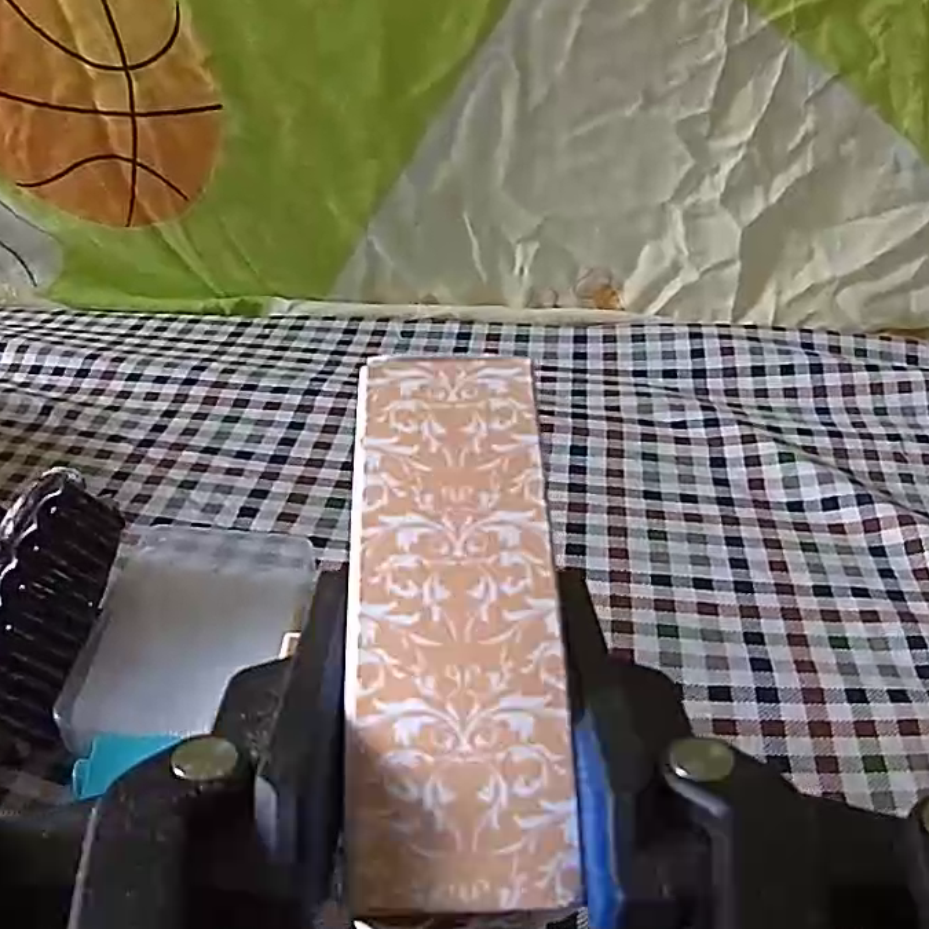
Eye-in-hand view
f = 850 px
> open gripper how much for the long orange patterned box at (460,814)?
1.0 inches
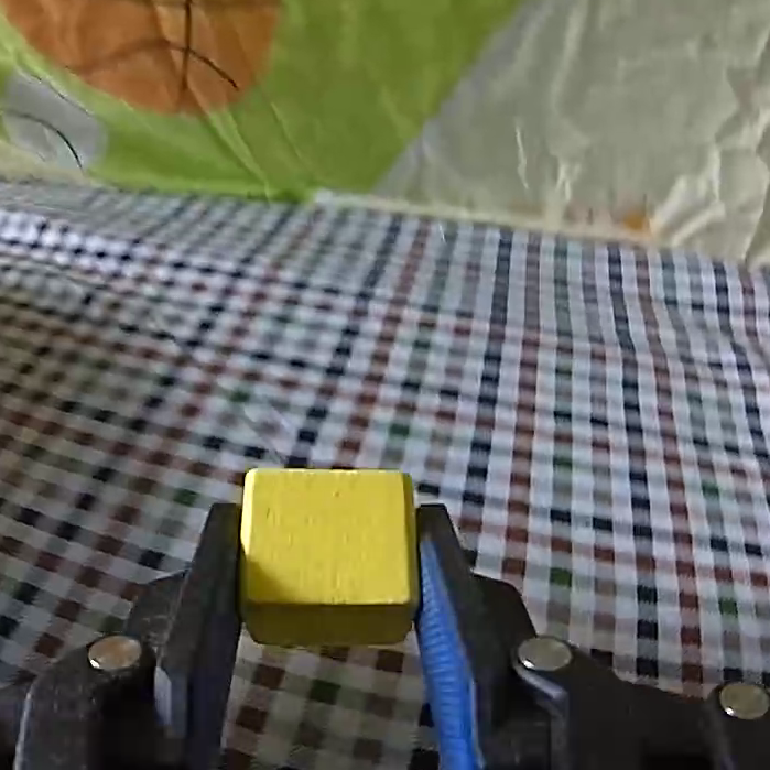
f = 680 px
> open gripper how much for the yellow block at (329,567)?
1.1 inches
